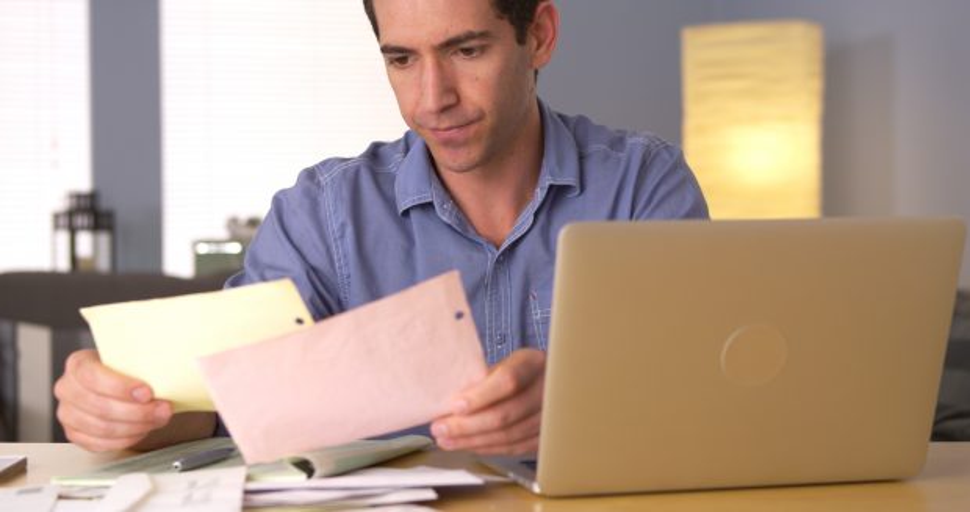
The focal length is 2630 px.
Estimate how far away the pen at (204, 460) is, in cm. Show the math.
Opposite edges: (172, 466), (236, 451)
Real size across the view ≈ 5.6 cm
Size in the image = √((236 − 172)² + (466 − 451)²) = 66 px
Depth = focal length × real size / size in the image = 2630 × 5.6 / 66 = 223.2 cm
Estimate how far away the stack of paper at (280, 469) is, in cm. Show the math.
Opposite edges: (54, 481), (430, 440)
Real size across the view ≈ 31.4 cm
Size in the image = √((430 − 54)² + (481 − 440)²) = 378 px
Depth = focal length × real size / size in the image = 2630 × 31.4 / 378 = 218.5 cm
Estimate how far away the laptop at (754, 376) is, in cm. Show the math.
Opposite edges: (482, 460), (927, 454)
Real size across the view ≈ 35.1 cm
Size in the image = √((927 − 482)² + (460 − 454)²) = 445 px
Depth = focal length × real size / size in the image = 2630 × 35.1 / 445 = 207.4 cm
